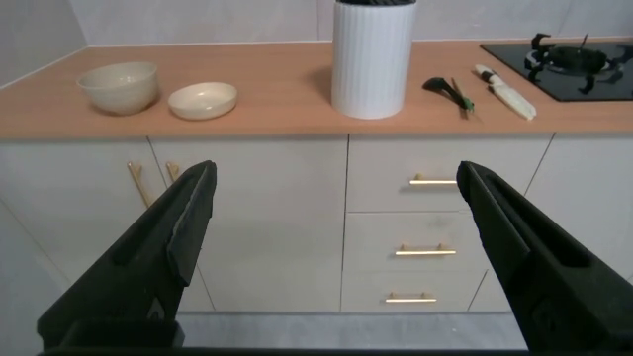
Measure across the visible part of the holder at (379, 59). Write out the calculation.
True size ≈ 12.8 cm
Opposite edges: (333, 58), (409, 60)
Size in the image = √((409 - 333)² + (60 - 58)²) = 76 px
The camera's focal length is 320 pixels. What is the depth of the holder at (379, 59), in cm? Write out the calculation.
Distance from the camera = focal length · true size / size in the image = 320 · 12.8 / 76 = 53.9 cm
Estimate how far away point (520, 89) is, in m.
0.681
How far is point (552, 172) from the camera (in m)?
0.647
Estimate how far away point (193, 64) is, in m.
0.856
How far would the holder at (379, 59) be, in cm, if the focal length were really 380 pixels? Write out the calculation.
Distance from the camera = focal length · true size / size in the image = 380 · 12.8 / 76 = 64.0 cm
